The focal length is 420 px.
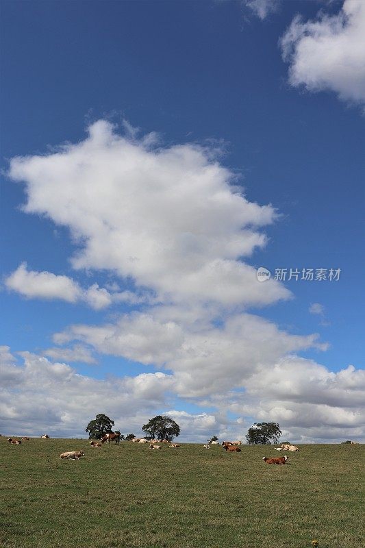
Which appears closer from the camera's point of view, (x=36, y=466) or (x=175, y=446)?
(x=36, y=466)

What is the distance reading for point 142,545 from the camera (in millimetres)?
15211

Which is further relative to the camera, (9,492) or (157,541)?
(9,492)

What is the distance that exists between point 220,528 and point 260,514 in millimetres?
3335

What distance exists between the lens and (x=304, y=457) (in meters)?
45.9

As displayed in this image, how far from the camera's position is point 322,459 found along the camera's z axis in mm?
44969

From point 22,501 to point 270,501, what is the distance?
42.8ft

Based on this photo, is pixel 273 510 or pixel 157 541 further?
pixel 273 510

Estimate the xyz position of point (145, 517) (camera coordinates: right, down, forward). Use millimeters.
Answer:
(-1657, 10912, 19047)

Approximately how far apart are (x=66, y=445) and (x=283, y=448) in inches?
1074

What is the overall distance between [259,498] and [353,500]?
18.3 ft

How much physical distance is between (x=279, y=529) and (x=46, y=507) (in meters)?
10.9

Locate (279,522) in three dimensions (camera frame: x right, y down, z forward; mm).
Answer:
(4362, 11136, 19062)

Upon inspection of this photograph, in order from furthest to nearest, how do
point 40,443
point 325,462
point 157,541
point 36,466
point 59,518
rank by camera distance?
point 40,443 → point 325,462 → point 36,466 → point 59,518 → point 157,541

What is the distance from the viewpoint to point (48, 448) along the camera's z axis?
1901 inches

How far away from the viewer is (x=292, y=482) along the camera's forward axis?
29703 millimetres

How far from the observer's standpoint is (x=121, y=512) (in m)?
19.9

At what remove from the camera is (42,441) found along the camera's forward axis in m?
58.0

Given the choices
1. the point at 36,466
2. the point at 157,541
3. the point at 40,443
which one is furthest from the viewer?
the point at 40,443

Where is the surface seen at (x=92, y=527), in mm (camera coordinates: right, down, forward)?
(-3723, 10420, 17500)

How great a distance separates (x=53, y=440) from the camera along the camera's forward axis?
59.7 metres

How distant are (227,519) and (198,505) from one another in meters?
3.02

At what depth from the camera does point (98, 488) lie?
2584cm
